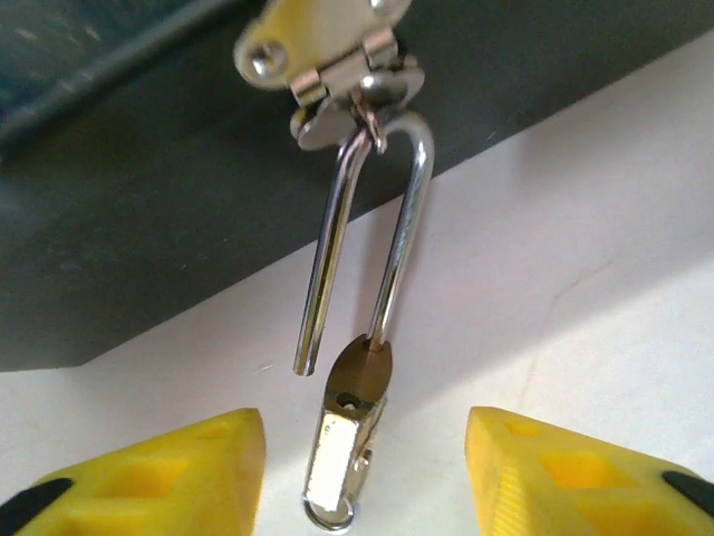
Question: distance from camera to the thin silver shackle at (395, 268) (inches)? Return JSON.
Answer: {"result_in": 4.3}

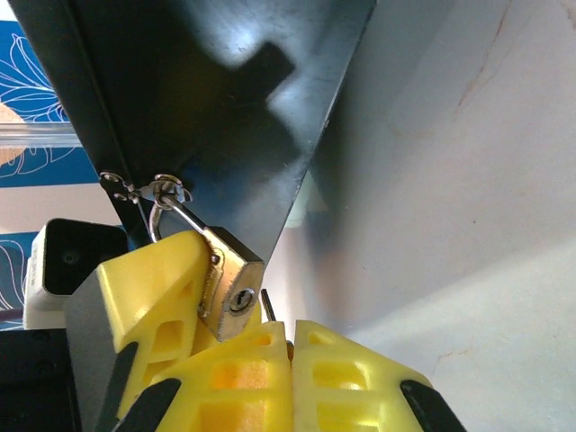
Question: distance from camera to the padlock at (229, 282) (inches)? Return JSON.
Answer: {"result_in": 4.4}

